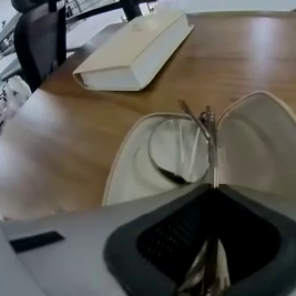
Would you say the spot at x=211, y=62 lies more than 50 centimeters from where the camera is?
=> no
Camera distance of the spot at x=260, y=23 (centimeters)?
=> 21.9 centimeters
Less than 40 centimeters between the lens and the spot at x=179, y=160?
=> yes
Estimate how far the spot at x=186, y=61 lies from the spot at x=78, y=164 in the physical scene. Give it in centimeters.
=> 21.8 centimeters
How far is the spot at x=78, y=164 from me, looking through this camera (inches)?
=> 9.3 inches
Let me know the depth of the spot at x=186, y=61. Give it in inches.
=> 9.7 inches
